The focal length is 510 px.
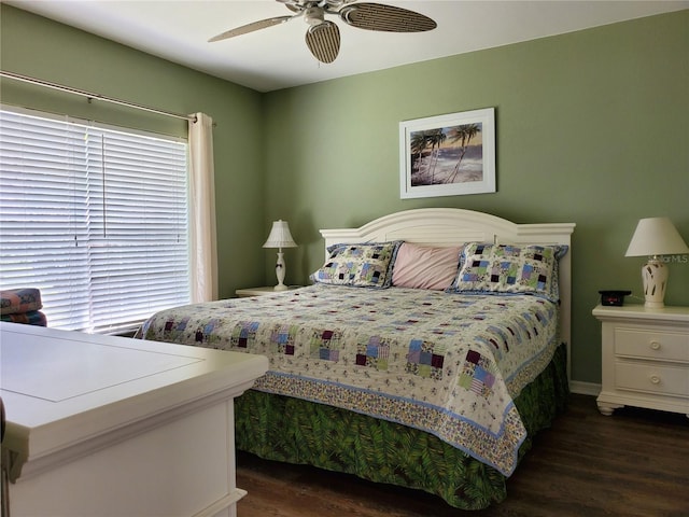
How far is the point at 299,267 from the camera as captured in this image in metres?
4.82

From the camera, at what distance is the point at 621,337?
3.04m

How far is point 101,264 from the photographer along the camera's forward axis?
356 cm

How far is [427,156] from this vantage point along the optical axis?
4.10m

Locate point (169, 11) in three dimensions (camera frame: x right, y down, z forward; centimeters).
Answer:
(-108, -152, 317)

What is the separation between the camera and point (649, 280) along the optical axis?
311 cm

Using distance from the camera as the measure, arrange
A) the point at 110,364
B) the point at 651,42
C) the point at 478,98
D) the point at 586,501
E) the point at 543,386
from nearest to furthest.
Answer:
1. the point at 110,364
2. the point at 586,501
3. the point at 543,386
4. the point at 651,42
5. the point at 478,98

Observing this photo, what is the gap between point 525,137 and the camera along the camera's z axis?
3729 millimetres

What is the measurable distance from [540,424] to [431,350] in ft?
3.71

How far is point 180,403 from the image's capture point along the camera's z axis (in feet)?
1.81

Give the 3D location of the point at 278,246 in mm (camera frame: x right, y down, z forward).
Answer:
(-572, -107, 4449)

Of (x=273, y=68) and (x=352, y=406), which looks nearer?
(x=352, y=406)

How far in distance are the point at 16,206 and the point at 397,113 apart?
2817mm

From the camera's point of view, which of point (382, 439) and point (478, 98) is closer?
point (382, 439)

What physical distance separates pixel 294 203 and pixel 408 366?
306cm

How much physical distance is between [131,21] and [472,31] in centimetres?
224

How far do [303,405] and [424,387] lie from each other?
62 cm

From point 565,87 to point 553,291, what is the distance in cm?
144

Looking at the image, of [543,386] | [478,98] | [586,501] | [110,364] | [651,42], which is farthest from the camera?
[478,98]

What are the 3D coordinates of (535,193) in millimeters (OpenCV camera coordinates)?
(1377, -469, 3709)

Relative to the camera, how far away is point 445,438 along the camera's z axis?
6.07ft

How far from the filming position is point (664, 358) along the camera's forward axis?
9.59 feet

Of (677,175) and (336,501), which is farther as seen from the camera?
(677,175)
